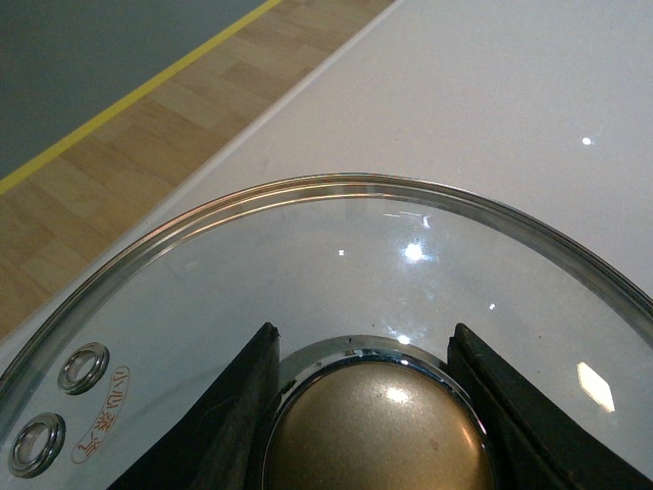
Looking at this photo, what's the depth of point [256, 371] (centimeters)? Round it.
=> 8
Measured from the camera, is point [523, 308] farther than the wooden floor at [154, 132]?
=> No
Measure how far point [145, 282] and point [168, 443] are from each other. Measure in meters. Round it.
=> 0.13
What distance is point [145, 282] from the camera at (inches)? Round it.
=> 7
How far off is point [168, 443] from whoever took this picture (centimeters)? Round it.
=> 6
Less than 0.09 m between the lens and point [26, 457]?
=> No
